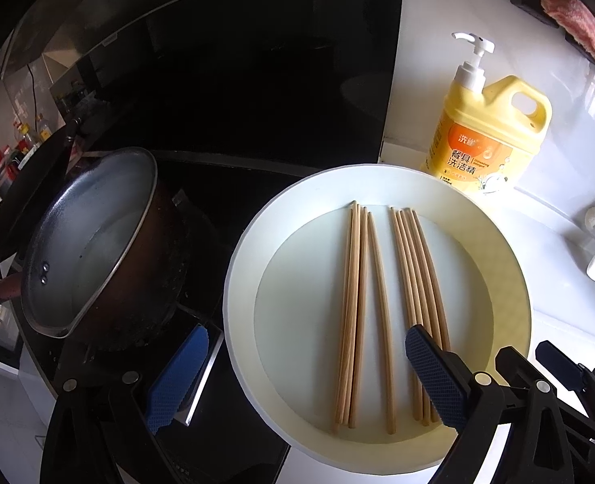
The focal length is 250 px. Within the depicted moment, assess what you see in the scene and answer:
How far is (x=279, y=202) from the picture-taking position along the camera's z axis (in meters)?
0.235

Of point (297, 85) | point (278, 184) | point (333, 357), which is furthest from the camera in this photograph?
point (278, 184)

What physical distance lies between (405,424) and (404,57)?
417 millimetres

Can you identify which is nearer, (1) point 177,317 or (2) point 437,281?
(1) point 177,317

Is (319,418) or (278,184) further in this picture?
(278,184)

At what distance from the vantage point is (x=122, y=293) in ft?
0.450

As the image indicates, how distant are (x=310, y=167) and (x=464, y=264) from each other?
0.812 feet

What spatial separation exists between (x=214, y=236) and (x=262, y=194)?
0.357ft

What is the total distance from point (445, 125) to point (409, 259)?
0.164 metres

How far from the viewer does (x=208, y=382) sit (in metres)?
0.213

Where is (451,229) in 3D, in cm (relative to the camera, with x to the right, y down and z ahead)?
(18.6, -1.8, 25.9)

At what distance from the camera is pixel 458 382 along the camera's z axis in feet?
0.199

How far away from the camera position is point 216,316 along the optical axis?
0.219 metres

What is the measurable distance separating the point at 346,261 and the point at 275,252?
0.076 meters

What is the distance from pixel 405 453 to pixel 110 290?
0.797 ft

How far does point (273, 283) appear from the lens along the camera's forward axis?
24.5 centimetres

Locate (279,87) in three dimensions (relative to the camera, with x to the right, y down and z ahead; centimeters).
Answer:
(-2.4, -18.9, 26.2)

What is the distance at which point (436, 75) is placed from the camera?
0.238 meters

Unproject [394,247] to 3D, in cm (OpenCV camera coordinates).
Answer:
(10.7, 0.5, 25.9)

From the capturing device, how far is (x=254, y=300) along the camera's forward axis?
0.765 ft

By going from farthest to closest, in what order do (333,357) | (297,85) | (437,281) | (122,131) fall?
(122,131), (297,85), (437,281), (333,357)

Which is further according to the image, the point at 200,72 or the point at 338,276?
the point at 200,72

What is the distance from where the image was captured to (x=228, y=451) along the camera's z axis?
173 millimetres
